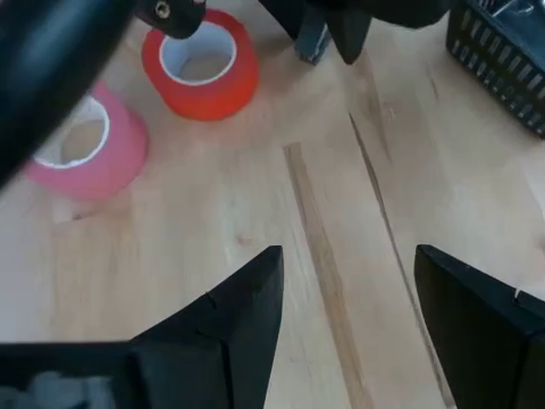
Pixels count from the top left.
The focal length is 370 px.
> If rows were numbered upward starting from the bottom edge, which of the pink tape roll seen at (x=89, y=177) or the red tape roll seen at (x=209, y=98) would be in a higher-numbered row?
the red tape roll
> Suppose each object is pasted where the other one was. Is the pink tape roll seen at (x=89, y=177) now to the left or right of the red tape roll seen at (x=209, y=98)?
right
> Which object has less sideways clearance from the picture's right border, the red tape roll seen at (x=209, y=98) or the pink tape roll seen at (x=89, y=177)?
the red tape roll
